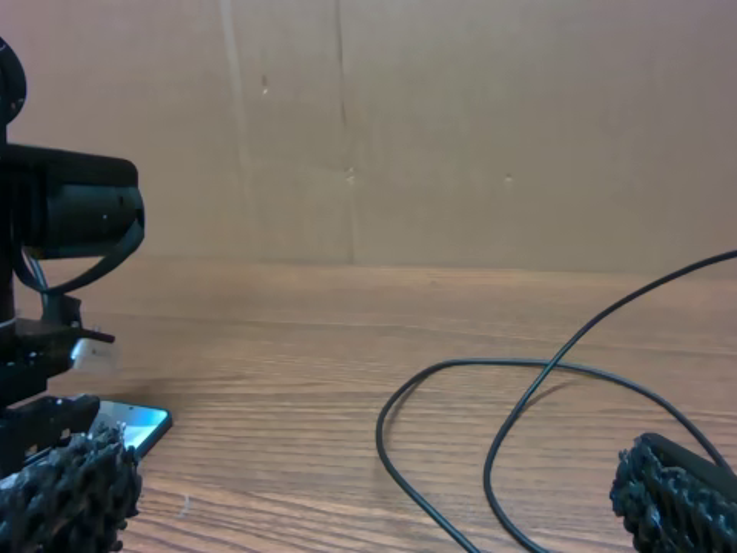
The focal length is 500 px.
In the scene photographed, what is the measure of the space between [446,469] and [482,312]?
218 millimetres

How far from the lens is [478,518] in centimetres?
29.5

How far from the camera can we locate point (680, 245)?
55.2 centimetres

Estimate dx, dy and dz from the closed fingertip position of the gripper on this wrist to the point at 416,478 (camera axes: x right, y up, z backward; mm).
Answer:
(29, -99, -232)

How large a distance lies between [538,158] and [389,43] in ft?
0.693

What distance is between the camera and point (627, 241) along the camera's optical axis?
566 millimetres

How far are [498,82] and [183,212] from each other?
0.447 meters

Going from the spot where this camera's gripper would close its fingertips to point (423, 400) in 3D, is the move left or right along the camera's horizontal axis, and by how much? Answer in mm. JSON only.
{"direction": "right", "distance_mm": 41}

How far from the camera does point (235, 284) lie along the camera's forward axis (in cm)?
62.5

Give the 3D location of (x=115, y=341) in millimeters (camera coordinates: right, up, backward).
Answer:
(-258, -67, -519)

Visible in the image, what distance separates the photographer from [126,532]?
1.007 feet

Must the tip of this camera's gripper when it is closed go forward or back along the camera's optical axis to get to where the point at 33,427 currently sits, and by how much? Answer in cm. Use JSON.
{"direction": "forward", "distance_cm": 17.6}

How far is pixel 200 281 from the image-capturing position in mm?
643

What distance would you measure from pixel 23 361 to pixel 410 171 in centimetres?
43.2

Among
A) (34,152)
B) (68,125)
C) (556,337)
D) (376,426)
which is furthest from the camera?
(68,125)

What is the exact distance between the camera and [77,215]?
305mm

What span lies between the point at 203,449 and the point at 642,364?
14.17 inches

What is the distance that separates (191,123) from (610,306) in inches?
21.56

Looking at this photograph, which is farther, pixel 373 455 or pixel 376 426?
pixel 376 426

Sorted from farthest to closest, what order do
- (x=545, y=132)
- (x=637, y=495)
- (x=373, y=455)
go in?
1. (x=545, y=132)
2. (x=373, y=455)
3. (x=637, y=495)

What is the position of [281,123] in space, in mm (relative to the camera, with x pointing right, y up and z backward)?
(-106, 188, -616)

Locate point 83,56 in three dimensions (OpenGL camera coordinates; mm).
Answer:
(-364, 282, -646)

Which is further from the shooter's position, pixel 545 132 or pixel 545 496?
pixel 545 132

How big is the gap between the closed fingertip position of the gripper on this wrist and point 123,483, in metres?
0.050

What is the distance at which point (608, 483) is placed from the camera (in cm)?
30.7

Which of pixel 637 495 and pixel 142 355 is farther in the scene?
pixel 142 355

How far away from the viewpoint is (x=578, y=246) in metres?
0.582
